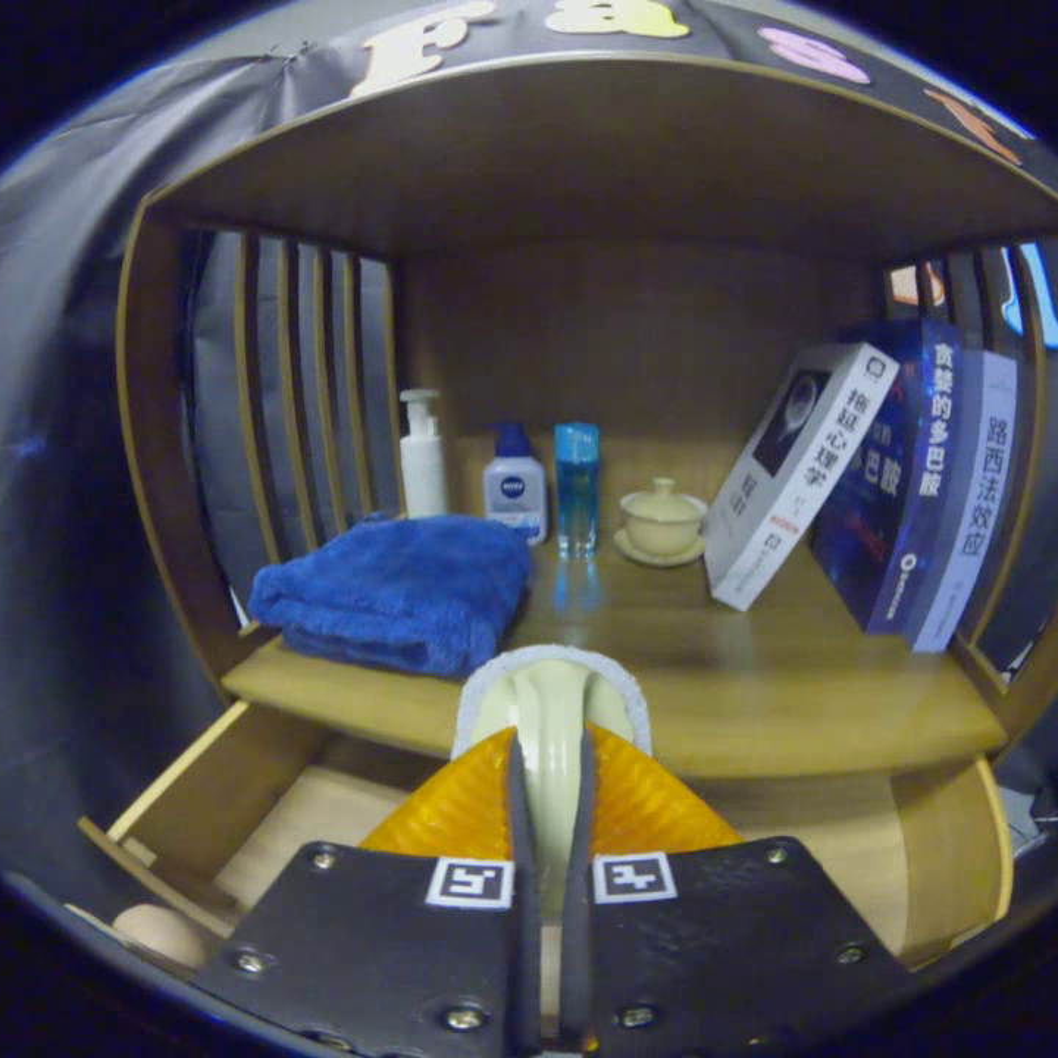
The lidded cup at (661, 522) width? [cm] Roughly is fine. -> Probably around 7 cm.
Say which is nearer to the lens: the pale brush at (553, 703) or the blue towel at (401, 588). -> I'd say the pale brush.
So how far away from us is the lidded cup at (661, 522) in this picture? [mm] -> Maybe 405 mm.
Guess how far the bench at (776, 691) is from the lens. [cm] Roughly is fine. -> 27 cm or so.
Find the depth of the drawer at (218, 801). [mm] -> 234 mm from the camera.
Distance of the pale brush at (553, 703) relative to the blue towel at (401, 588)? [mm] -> I'd say 178 mm.
